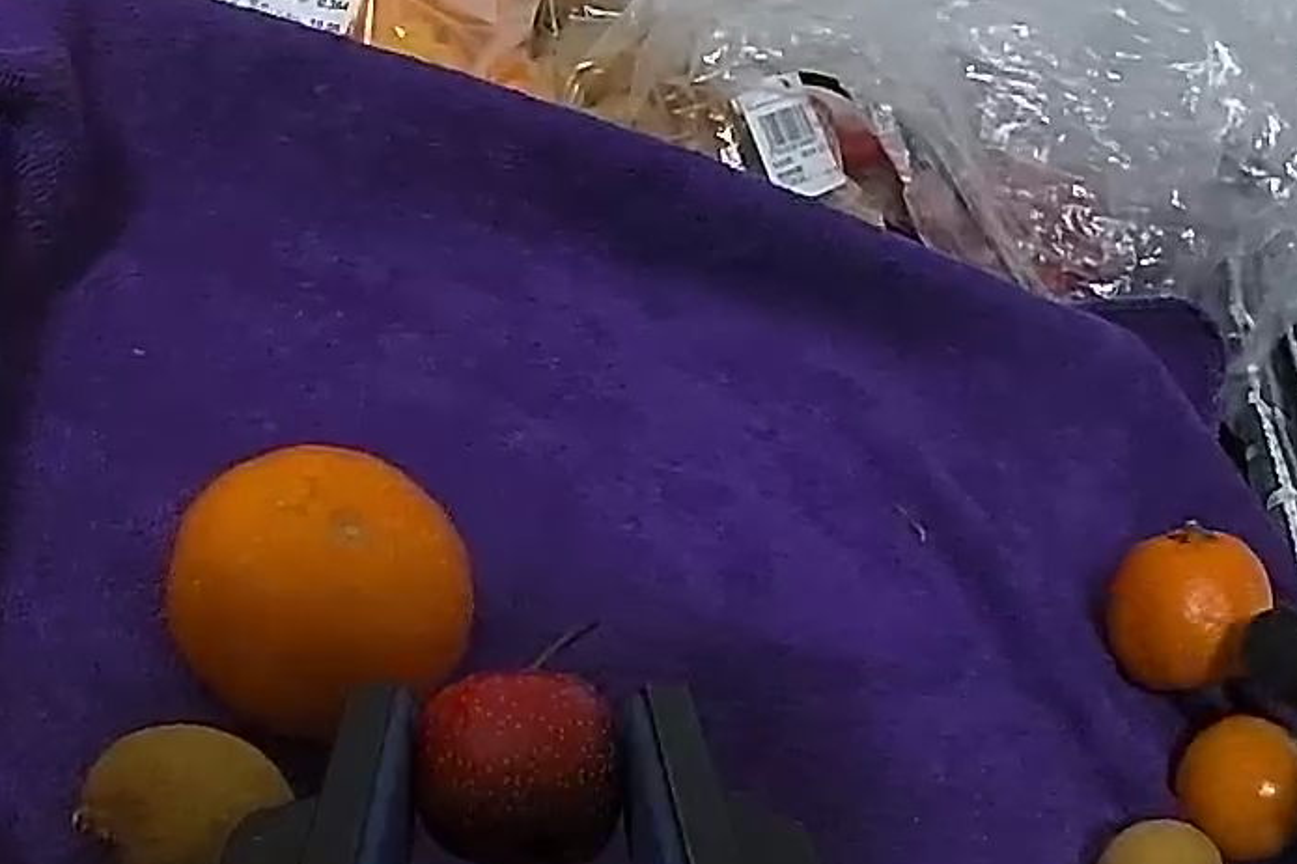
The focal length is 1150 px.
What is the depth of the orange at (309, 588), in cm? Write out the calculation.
True size ≈ 3.9 cm
Edges: (181, 650), (450, 521)
Size in pixels = √((450 - 181)² + (650 - 521)²) = 298 px
Depth = focal length · true size / size in pixels = 1150 · 3.9 / 298 = 15.1 cm
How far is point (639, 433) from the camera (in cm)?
23.3
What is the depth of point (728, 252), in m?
0.274
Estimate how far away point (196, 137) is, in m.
0.221
